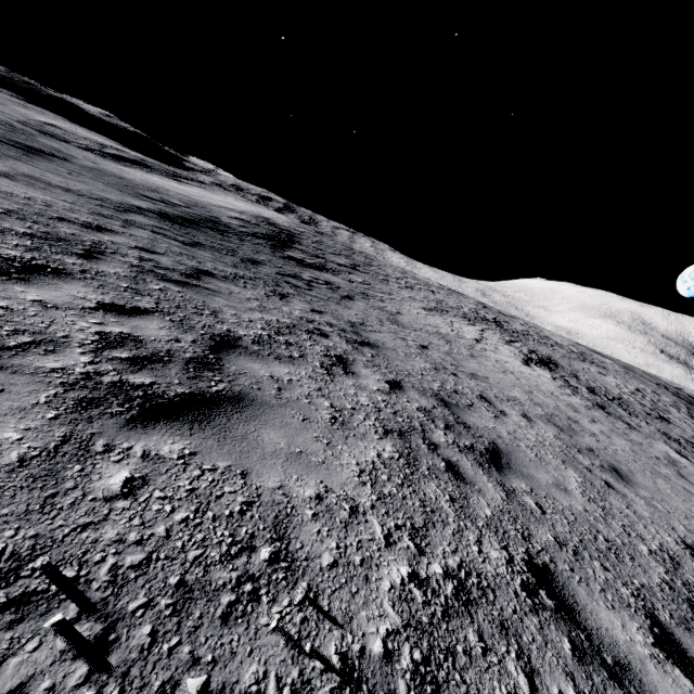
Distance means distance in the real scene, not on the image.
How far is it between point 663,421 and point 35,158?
3071 centimetres

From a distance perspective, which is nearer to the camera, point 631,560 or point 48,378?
point 48,378

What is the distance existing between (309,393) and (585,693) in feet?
10.2

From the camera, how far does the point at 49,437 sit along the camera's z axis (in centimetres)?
187

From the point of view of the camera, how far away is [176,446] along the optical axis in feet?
7.37

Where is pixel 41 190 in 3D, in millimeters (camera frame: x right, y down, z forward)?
(-7285, -3740, 8281)

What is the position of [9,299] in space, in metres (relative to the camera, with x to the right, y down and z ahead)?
(-2.92, -0.41, 3.00)

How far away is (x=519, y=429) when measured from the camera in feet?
22.8

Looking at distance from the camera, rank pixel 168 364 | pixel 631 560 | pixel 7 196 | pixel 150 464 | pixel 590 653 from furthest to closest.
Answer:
pixel 7 196, pixel 631 560, pixel 168 364, pixel 590 653, pixel 150 464

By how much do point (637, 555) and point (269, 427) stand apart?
4.43 meters

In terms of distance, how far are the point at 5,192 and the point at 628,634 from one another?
1049 centimetres

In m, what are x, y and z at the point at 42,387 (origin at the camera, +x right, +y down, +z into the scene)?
(-1.92, 0.26, 2.20)

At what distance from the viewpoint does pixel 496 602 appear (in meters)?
2.25

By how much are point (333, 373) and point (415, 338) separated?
25.1ft

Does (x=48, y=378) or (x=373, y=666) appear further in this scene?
(x=48, y=378)

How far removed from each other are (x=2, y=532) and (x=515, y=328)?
3549cm

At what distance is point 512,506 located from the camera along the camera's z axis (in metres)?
3.67

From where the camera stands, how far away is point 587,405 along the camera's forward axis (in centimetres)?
1409

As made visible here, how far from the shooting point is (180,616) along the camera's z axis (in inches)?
54.3

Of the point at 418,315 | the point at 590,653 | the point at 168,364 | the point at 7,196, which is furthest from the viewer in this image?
the point at 418,315

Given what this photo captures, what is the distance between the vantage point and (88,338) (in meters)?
2.99

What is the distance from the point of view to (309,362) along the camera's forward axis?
5.15 m

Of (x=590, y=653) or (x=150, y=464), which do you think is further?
(x=590, y=653)
